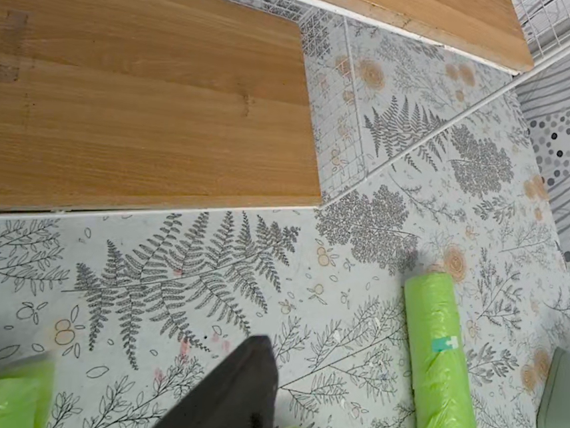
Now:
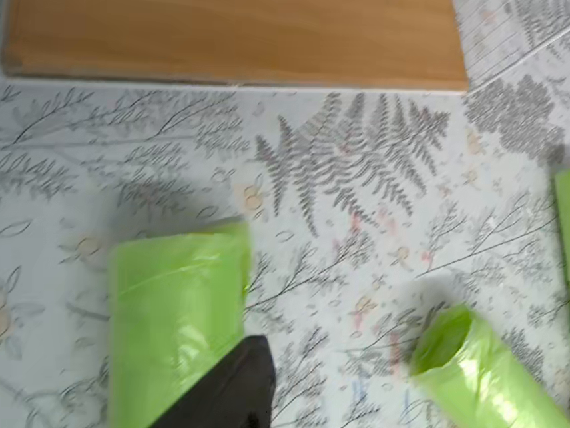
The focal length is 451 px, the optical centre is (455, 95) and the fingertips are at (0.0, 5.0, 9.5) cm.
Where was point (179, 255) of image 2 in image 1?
out of view
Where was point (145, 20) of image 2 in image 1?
out of view
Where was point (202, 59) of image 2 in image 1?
[24, 187]
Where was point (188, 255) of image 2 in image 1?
out of view
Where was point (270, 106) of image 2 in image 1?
[99, 231]
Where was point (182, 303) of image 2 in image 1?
out of view
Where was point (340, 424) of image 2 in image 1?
out of view
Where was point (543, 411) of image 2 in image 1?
out of view
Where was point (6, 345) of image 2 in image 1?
out of view
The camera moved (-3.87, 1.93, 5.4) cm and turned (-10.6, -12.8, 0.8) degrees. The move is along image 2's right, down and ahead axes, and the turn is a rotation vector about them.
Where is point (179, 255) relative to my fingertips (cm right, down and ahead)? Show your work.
Same point in image 1: out of view, so can't triangulate
Estimated depth ≈ 20.5 cm
Right of the camera ≈ -12.6 cm
Down from the camera ≈ 6.8 cm
Offset = (right, down, depth) - fingertips = (-12.6, 6.8, 20.5) - (0.0, 5.0, 9.5) = (-12.6, 1.8, 11.0) cm
If I closed now, would that point be between the fingertips? no
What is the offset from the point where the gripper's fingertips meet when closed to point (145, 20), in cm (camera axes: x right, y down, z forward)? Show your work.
Same point in image 1: out of view, so can't triangulate
Estimated depth ≈ 25.9 cm
Right of the camera ≈ -17.9 cm
Down from the camera ≈ -4.1 cm
Offset = (right, down, depth) - fingertips = (-17.9, -4.1, 25.9) - (0.0, 5.0, 9.5) = (-17.9, -9.1, 16.4) cm
If I closed now, would that point be between the fingertips? no
